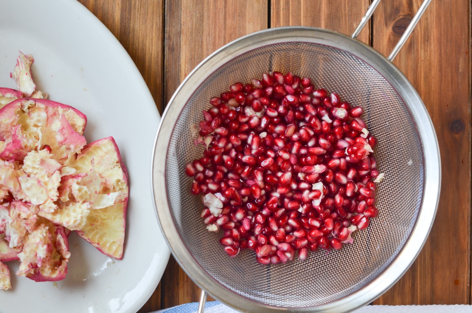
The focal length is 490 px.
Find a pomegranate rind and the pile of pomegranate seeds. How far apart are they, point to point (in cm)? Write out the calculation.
Pomegranate rind: pixel (109, 191), depth ≈ 33.0 cm
Pile of pomegranate seeds: pixel (284, 168), depth ≈ 32.8 cm
Gap in the image plane ≈ 11.9 cm
Depth gap = 33.0 - 32.8 = 0.2 cm
Total distance = sqrt(gap in the image plane^2 + depth gap^2) = sqrt(11.9^2 + 0.2^2) = 11.9 cm
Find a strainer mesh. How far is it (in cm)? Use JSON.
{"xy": [318, 263], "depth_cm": 33.7}
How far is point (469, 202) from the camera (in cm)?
35.4
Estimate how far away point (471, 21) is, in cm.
35.2
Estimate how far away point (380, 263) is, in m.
0.326
